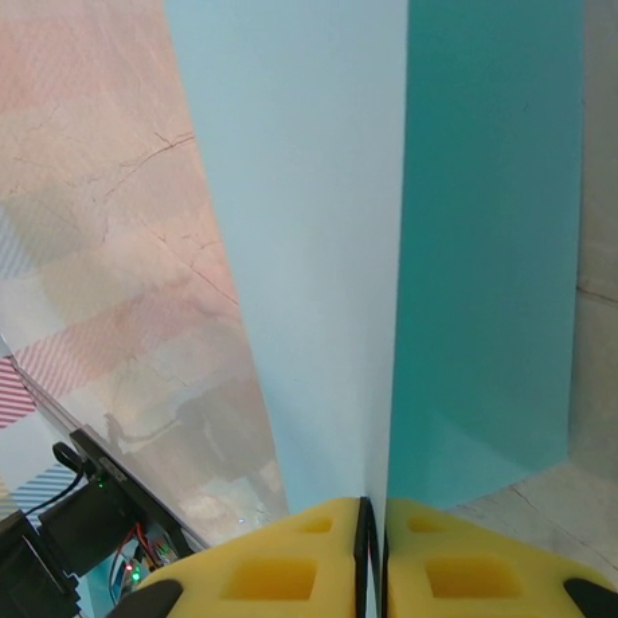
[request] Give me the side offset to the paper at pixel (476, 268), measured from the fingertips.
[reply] Estimate: 1.6 centimeters to the right.
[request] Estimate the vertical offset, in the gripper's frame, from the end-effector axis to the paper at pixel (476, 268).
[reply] Move 4.4 centimeters up.
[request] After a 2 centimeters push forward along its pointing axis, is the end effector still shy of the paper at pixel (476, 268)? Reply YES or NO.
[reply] NO
